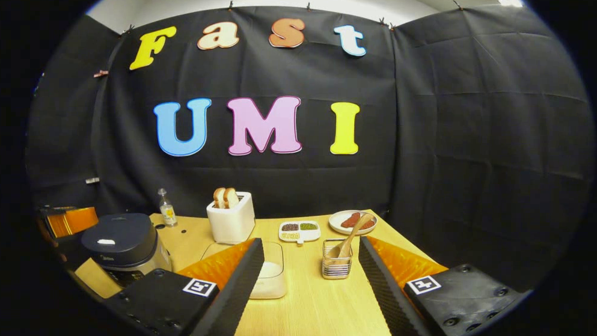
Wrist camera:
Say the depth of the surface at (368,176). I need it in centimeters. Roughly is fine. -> 107 cm
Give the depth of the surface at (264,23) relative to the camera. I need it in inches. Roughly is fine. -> 31 in
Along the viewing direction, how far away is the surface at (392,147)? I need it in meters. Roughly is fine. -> 1.09 m
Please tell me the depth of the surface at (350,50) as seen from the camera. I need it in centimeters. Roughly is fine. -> 95 cm
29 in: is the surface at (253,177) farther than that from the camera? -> yes
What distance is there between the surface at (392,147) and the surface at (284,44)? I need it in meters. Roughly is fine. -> 0.95 m
